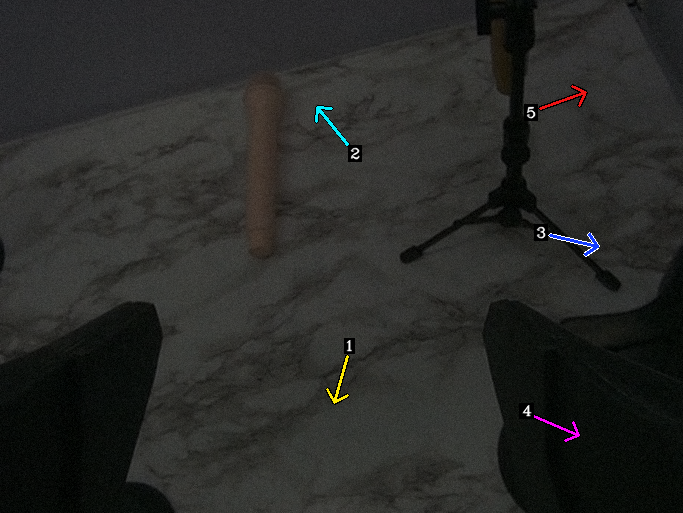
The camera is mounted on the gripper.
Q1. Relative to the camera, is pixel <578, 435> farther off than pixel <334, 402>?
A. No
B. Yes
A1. A. No

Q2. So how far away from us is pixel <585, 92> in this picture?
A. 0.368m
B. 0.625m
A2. B. 0.625m

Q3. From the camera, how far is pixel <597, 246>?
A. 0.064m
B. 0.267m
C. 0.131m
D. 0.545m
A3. D. 0.545m

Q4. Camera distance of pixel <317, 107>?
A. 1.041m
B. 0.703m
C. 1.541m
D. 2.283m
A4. B. 0.703m

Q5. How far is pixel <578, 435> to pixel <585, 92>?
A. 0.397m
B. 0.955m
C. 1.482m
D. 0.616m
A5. D. 0.616m

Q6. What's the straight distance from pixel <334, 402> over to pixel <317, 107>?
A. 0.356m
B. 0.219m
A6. A. 0.356m

